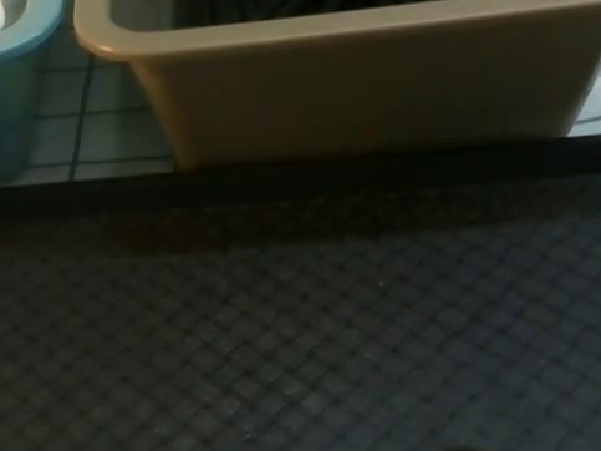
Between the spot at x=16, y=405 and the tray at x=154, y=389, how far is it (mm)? About 53 mm.
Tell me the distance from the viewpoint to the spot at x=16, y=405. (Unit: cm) About 41.5 cm.
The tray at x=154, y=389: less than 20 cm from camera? No.
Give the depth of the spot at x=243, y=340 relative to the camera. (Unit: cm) About 43.4 cm.
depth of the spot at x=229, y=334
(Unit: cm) About 43.7 cm.
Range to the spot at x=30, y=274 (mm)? About 467 mm.
